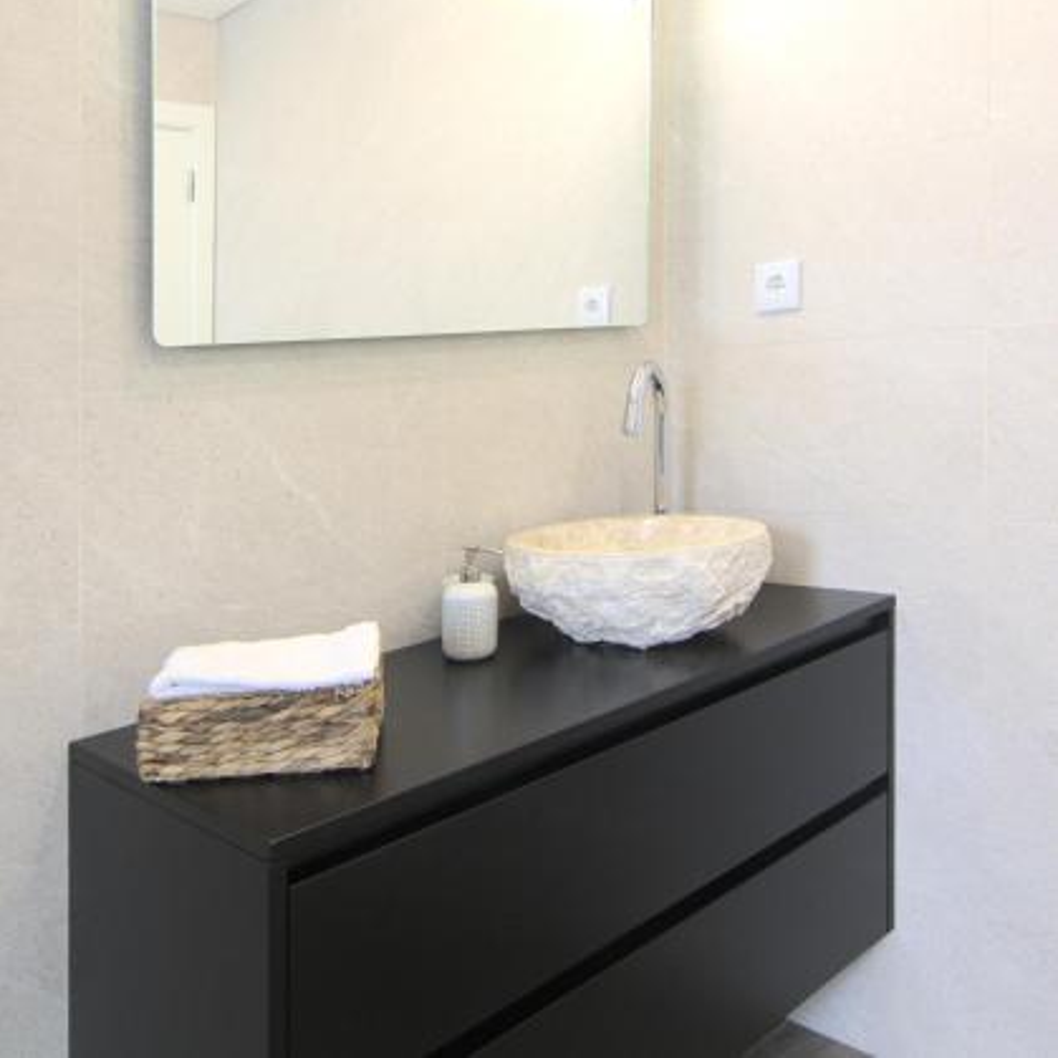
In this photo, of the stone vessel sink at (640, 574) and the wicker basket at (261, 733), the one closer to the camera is the wicker basket.
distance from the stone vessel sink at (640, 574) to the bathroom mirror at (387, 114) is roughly 2.5 ft
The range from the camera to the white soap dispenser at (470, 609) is 7.9 ft.
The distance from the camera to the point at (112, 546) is 7.2 ft.
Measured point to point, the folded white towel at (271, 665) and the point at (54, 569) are 1.1 ft apart.
